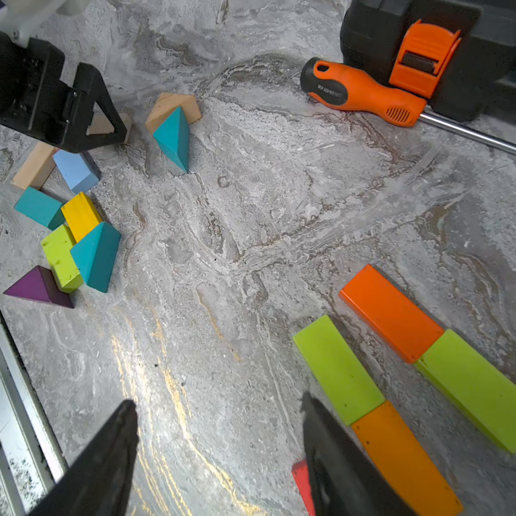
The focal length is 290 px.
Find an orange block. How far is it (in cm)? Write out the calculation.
Location: (391, 312)
Opposite edges: (374, 330), (406, 297)
Size in the image = √((406 − 374)² + (330 − 297)²) = 46 px
Real size ≈ 3.1 cm
Distance from the camera = focal length × real size / size in the image = 290 × 3.1 / 46 = 19.5 cm
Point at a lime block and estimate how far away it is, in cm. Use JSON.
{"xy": [480, 388], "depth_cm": 17.1}
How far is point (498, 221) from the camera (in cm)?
21.3
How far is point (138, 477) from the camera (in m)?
0.212
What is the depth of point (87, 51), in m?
0.411
